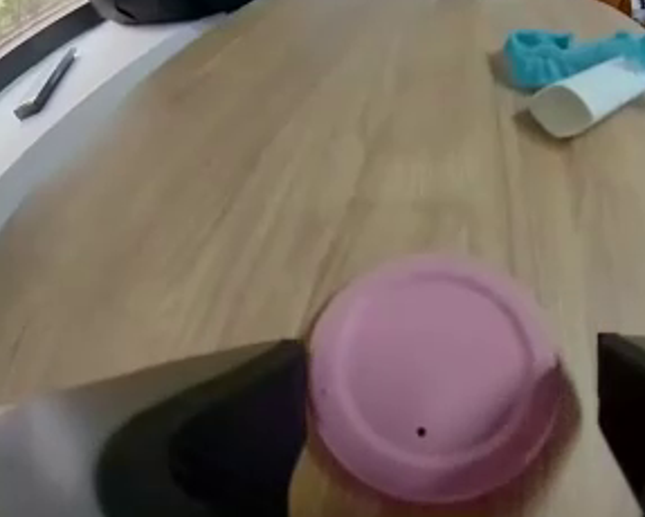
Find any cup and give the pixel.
(432, 372)
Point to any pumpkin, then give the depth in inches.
No pumpkin in view, so I can't say.
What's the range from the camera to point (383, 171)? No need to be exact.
Close to 7 inches.
